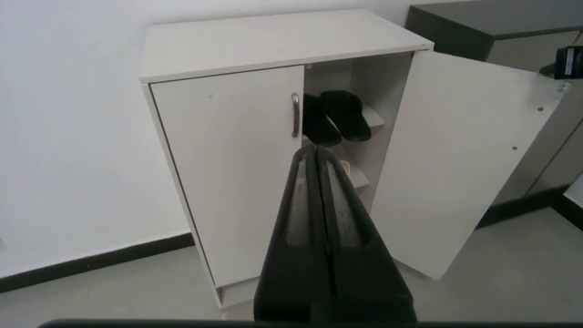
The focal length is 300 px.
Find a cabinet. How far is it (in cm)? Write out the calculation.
Location: (273, 41)
Endpoints: (169, 168), (546, 119)
Span in the image = √((546 - 169)² + (168 - 119)²) = 380 px
True span ≈ 63.9 cm
Distance from the camera = focal length · true span / span in the image = 300 · 63.9 / 380 = 50.4 cm
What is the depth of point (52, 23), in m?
0.545
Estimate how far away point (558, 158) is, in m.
0.988
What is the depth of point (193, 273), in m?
0.958
